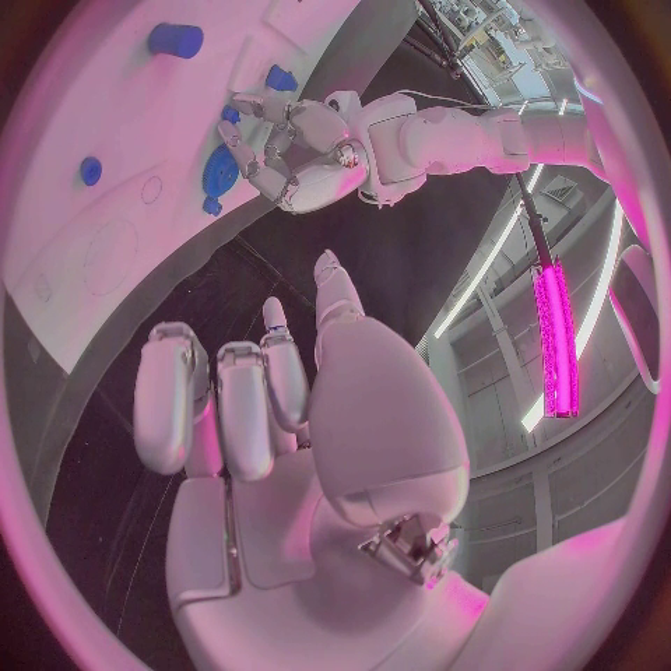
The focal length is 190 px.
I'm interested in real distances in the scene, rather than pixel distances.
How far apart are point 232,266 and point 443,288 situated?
3.976 feet

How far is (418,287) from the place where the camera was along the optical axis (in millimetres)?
1015

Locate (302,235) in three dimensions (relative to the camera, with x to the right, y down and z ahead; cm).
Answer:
(-13.9, -42.1, 94.5)

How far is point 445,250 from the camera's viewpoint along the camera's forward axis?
867 millimetres

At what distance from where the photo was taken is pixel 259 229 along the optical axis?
94.3cm

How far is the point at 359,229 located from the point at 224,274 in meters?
0.712

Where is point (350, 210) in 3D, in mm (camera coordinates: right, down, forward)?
(101, -475, 826)

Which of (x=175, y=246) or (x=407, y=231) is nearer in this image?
(x=175, y=246)

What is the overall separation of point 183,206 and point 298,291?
0.972 metres

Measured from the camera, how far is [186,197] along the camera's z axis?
0.535ft

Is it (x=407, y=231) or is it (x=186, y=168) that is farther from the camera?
(x=407, y=231)

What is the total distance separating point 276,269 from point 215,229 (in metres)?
0.820

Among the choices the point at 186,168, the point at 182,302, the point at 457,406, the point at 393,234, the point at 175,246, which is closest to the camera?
the point at 186,168

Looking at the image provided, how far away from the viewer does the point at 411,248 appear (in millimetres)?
891

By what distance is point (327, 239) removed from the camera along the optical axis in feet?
3.080

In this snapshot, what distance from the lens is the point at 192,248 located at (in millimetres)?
239

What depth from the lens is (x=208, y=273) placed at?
0.818 meters

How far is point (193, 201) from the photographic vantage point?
7.03 inches

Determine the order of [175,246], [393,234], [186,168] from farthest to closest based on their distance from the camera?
[393,234] > [175,246] > [186,168]

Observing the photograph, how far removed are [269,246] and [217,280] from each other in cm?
32.6

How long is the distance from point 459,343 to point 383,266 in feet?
7.594

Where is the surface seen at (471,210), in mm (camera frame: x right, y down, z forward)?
(717, -501, 710)

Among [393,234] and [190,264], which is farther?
[393,234]
